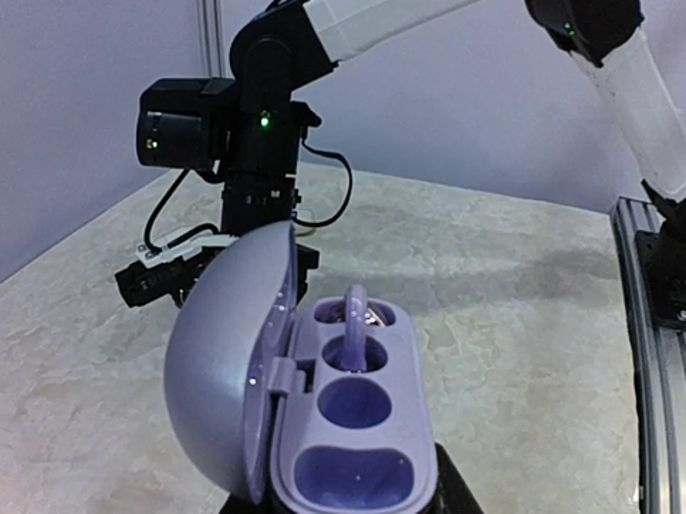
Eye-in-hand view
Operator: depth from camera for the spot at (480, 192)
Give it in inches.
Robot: Approximately 28 in.
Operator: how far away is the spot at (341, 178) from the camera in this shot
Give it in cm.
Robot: Roughly 75 cm from the viewpoint.
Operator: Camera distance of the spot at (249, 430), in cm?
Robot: Its depth is about 7 cm.
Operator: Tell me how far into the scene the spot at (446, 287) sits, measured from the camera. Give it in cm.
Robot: About 51 cm from the camera.
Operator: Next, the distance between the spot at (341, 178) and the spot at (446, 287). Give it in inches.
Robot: It comes to 12 in.
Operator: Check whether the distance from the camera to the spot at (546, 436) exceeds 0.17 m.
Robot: Yes.
